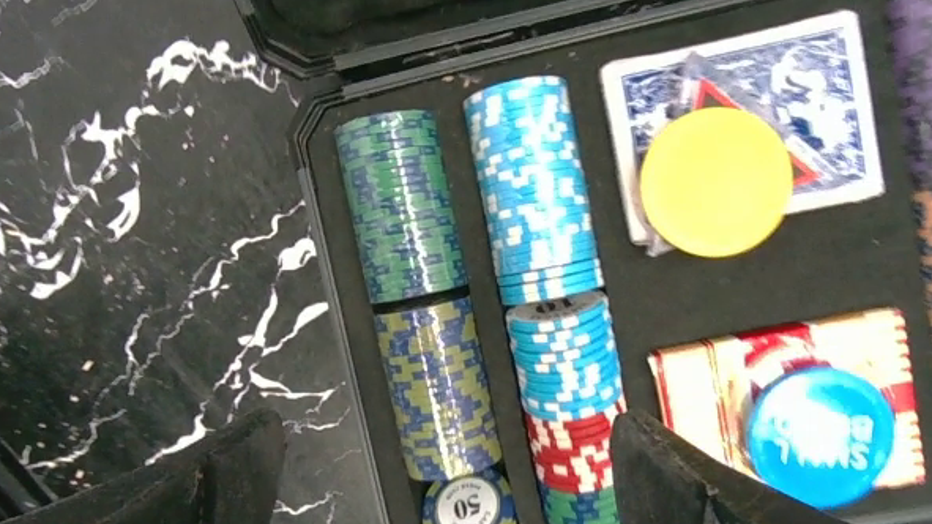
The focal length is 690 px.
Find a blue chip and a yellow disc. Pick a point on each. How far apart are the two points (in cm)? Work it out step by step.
Blue chip: pixel (823, 419), depth ≈ 23.8 cm
Yellow disc: pixel (716, 171), depth ≈ 23.1 cm
Gap in the image plane ≈ 9.4 cm
Depth gap = 23.8 - 23.1 = 0.7 cm
Total distance = √(gap in the image plane² + depth gap²) = √(9.4² + 0.7²) = 9.4 cm
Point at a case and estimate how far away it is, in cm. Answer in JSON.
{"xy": [549, 24], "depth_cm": 25.1}
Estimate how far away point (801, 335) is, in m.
0.248
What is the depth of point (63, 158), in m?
0.330
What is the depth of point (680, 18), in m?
0.246
